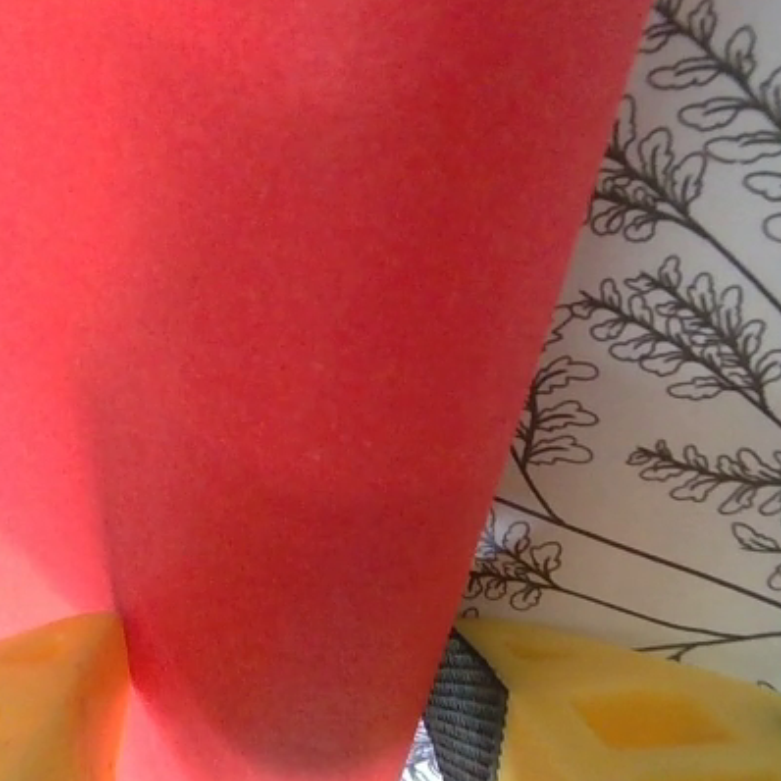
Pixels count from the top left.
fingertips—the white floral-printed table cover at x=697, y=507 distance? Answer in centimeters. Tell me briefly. 4.9 centimetres in a straight line.
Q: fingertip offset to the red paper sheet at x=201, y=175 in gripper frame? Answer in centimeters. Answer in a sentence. The move is 0.8 centimetres left, 5.7 centimetres up and 0.2 centimetres back.
